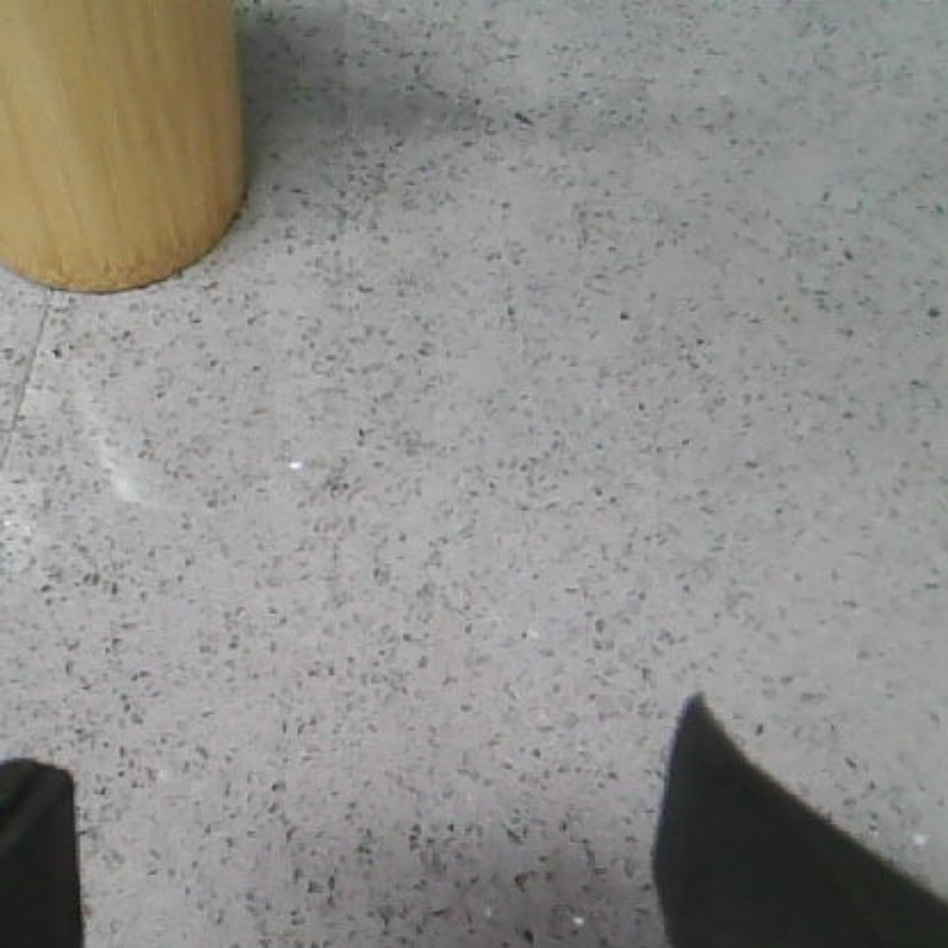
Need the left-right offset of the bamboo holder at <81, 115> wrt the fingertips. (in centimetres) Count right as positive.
-6.2
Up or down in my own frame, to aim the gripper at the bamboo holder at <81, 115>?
up
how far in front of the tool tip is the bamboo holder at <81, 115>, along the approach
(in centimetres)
16.9
